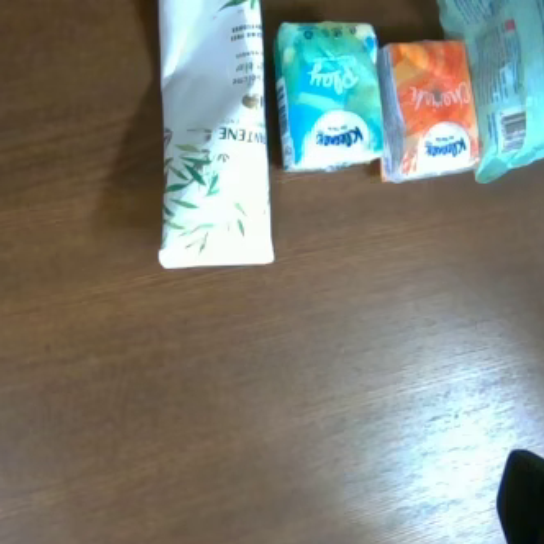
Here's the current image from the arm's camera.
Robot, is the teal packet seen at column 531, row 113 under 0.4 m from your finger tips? Yes.
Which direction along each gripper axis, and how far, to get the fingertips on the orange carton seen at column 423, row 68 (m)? Right 0.102 m, then up 0.057 m, then forward 0.251 m.
